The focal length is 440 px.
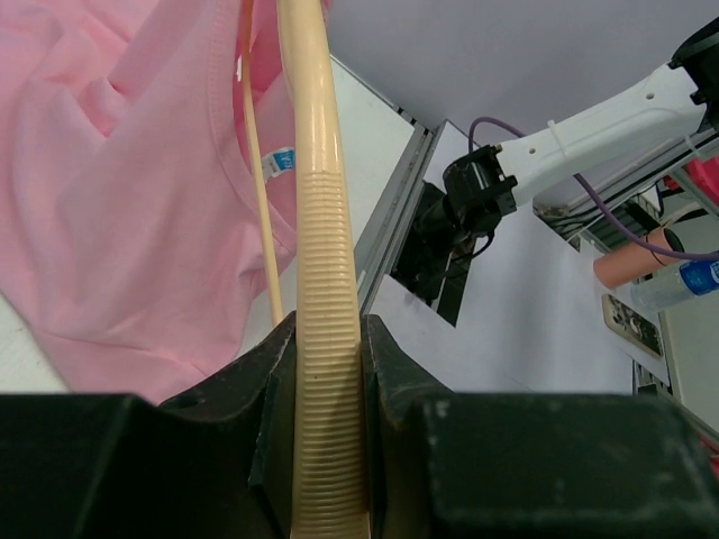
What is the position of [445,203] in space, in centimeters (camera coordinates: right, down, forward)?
(11.9, -8.8, 55.8)

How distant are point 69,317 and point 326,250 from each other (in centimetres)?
31.0

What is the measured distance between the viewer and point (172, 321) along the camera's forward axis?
13.91 inches

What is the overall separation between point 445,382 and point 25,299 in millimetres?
423

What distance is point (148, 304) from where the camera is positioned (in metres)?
0.341

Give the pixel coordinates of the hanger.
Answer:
(320, 281)

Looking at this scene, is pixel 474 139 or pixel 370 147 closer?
pixel 370 147

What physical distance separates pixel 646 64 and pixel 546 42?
0.483 ft

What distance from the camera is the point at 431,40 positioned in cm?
71.0

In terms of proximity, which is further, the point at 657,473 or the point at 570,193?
the point at 570,193

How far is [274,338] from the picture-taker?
11.9 cm

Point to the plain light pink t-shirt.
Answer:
(124, 202)

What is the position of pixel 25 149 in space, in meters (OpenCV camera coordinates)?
(-0.286, -0.109, 0.383)

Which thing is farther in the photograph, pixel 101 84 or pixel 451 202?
pixel 451 202

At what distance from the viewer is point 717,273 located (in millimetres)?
746

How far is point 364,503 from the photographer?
10.6 centimetres

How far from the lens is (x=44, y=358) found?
0.323 meters

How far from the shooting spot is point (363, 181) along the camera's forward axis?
1.997ft

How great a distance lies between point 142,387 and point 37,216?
170 millimetres
